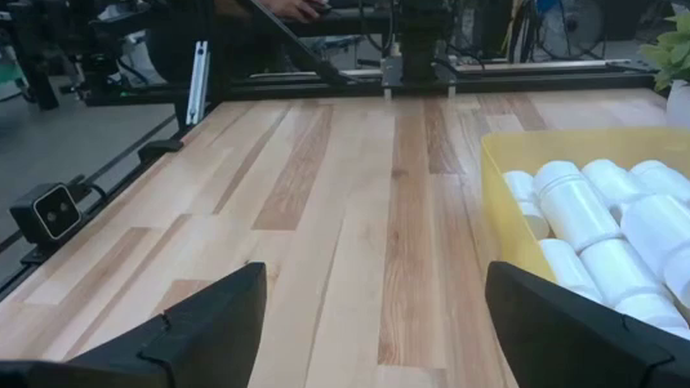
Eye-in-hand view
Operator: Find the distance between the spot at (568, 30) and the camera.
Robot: 236.9 cm
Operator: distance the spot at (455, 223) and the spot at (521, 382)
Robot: 31.6 cm
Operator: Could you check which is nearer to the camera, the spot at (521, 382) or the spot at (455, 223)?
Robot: The spot at (521, 382)
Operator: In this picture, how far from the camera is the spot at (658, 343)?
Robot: 6.3 cm
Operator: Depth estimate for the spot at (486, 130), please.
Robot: 57.6 cm
